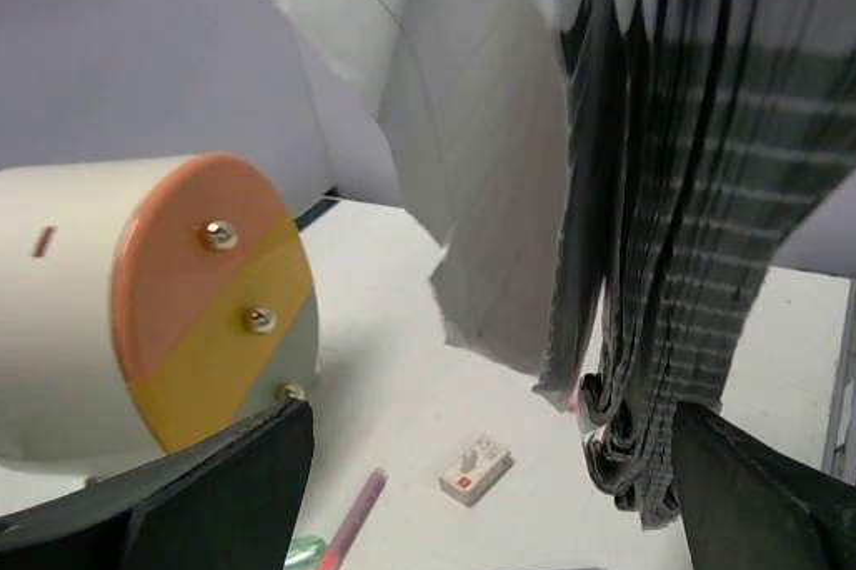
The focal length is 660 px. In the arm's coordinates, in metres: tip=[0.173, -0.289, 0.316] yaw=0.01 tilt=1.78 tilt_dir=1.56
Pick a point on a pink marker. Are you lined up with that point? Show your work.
Pink marker: at (345, 537)
Where the gripper would land if lowered straight down: (488, 416)
Gap right in the image ≈ -0.147 m
Gap up in the image ≈ 0.184 m (as if seen from straight overhead; perspective puts the point's pixel below the landing spot)
Image right, in the arm's axes = (cos(yaw), sin(yaw)) = (cos(0.01), sin(0.01)) = (1.000, 0.010)
Image up, in the arm's axes = (-sin(yaw), cos(yaw)) = (-0.010, 1.000)
Move = gap right × image right + gap up × image up = -0.147 × (1.000, 0.010) + 0.184 × (-0.010, 1.000) = (-0.149, 0.183) m
Target = tip + move = (0.173, -0.289) + (-0.149, 0.183) = (0.024, -0.106) m
Distance to move = √((-0.149)² + 0.183²) = 0.236 m
Lined up (within 0.02 m)? 0.236 ≥ 0.02, so no
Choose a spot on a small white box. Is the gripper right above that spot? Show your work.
Small white box: at (482, 465)
Where the gripper would land if lowered straight down: (488, 416)
Gap right in the image ≈ -0.045 m
Gap up in the image ≈ 0.235 m (as if seen from straight overhead; perspective puts the point's pixel below the landing spot)
Image right, in the arm's axes = (cos(yaw), sin(yaw)) = (cos(0.01), sin(0.01)) = (1.000, 0.010)
Image up, in the arm's axes = (-sin(yaw), cos(yaw)) = (-0.010, 1.000)
Move = gap right × image right + gap up × image up = -0.045 × (1.000, 0.010) + 0.235 × (-0.010, 1.000) = (-0.047, 0.235) m
Target = tip + move = (0.173, -0.289) + (-0.047, 0.235) = (0.126, -0.054) m
Distance to move = √((-0.047)² + 0.235²) = 0.240 m
Lined up (within 0.02 m)? 0.240 ≥ 0.02, so no
